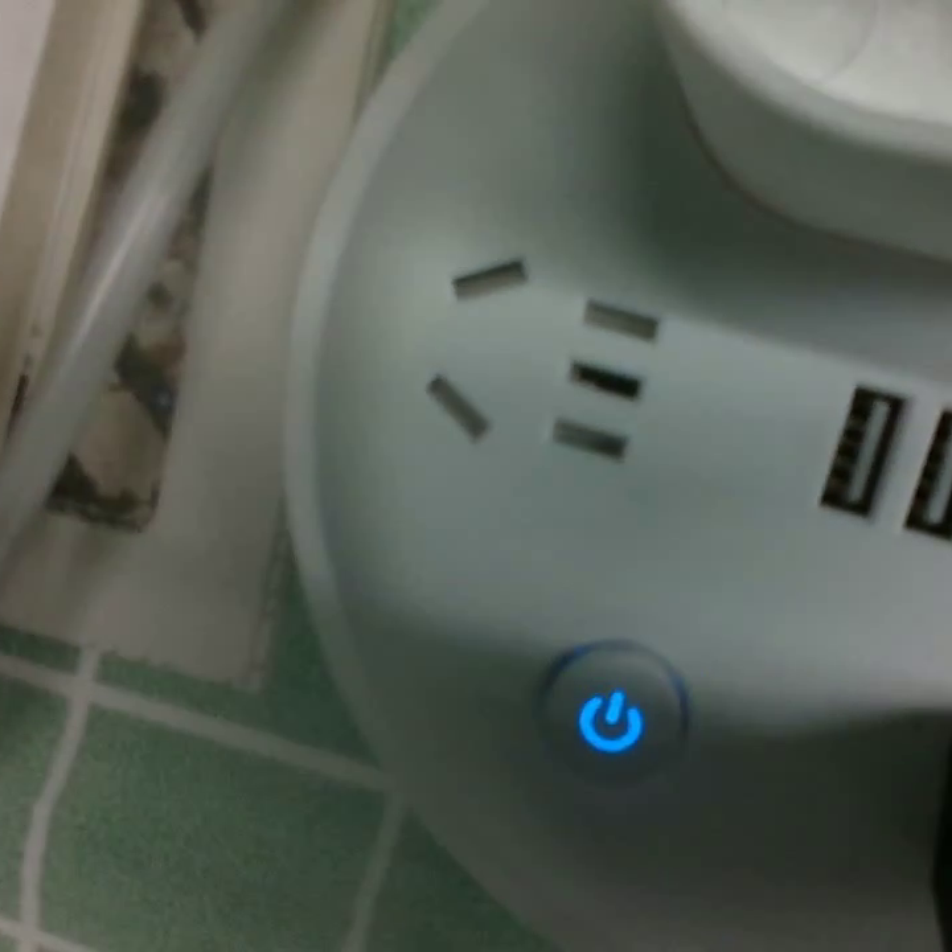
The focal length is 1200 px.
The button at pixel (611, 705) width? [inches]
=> 0.6 in or so.
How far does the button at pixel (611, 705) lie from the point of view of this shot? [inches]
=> Approximately 5.0 in.
